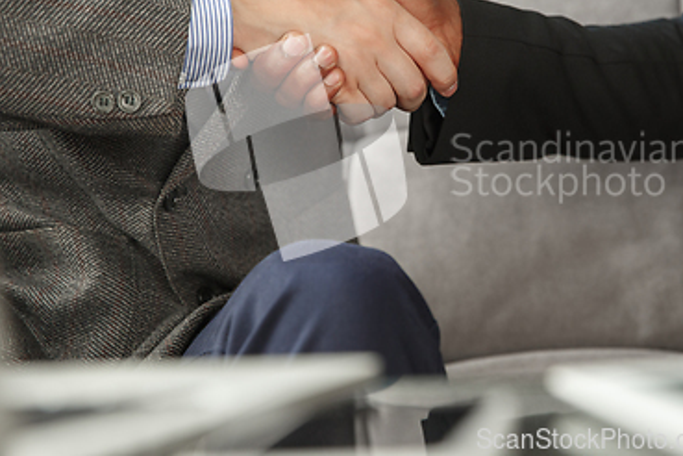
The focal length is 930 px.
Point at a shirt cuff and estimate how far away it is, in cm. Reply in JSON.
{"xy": [208, 30], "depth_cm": 68.0}
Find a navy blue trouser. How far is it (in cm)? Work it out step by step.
Position in the image: (328, 312)
Edges: (221, 310), (432, 316)
Apparent span = √((432 − 221)² + (316 − 310)²) = 211 px
Actual span ≈ 14.3 cm
Distance from the camera = focal length × actual span / apparent span = 930 × 14.3 / 211 = 63.0 cm
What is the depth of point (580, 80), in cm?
87.4
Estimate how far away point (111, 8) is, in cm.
67.4
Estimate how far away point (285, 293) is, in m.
0.640
